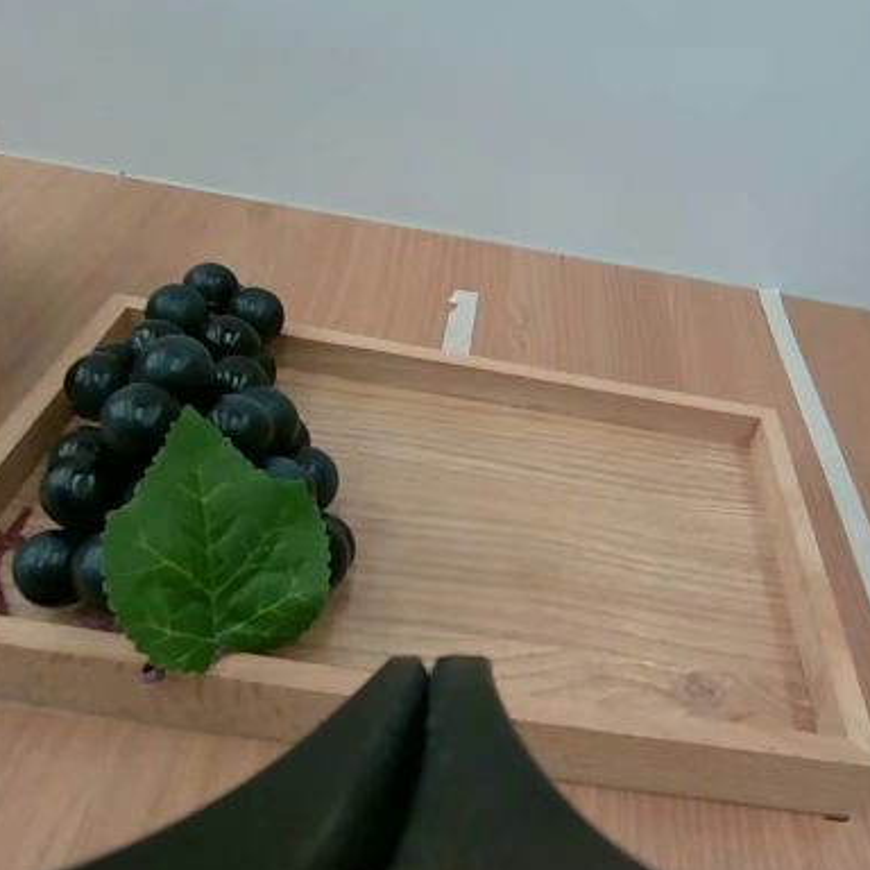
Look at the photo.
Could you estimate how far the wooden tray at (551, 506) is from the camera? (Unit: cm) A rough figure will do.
The depth is 31 centimeters.
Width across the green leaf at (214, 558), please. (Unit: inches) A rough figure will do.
Approximately 2 inches.
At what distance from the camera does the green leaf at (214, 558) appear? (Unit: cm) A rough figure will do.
That's 21 centimeters.
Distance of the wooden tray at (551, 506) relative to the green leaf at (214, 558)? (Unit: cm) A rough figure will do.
They're about 13 centimeters apart.
